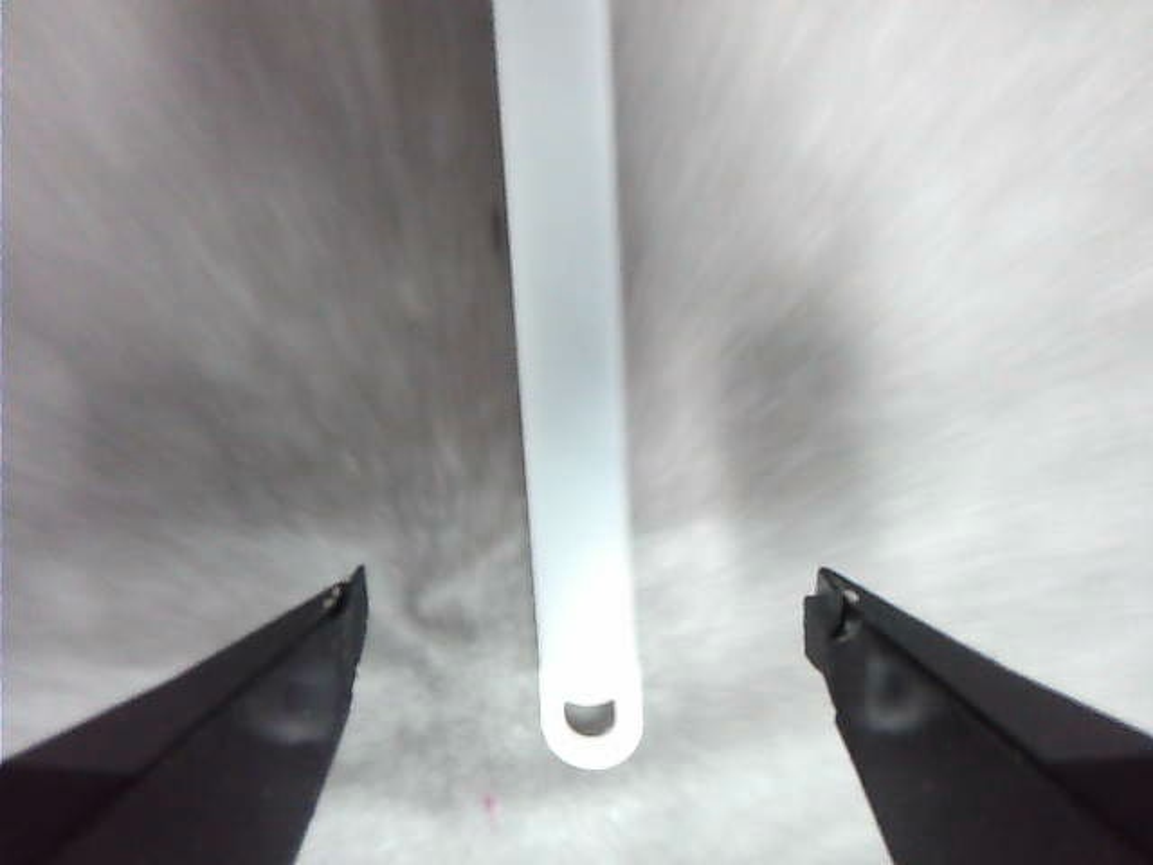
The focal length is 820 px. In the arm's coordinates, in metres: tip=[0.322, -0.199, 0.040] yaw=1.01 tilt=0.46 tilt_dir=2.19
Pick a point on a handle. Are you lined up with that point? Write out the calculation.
Handle: at (568, 361)
Spot straight below the gripper: (567, 581)
Offset right in the image ≈ 0.000 m
Offset up in the image ≈ 0.041 m
Image right, in the arm's axes = (cos(yaw), sin(yaw)) = (cos(1.01), sin(1.01)) = (0.532, 0.847)
Image up, in the arm's axes = (-sin(yaw), cos(yaw)) = (-0.847, 0.532)
Move = offset right × image right + offset up × image up = 0.000 × (0.532, 0.847) + 0.041 × (-0.847, 0.532) = (-0.035, 0.022) m
Goal = tip + move = (0.322, -0.199) + (-0.035, 0.022) = (0.287, -0.177) m
Distance to move = √((-0.035)² + 0.022²) = 0.041 m
Lined up (within 0.02 m)? 0.041 ≥ 0.02, so no
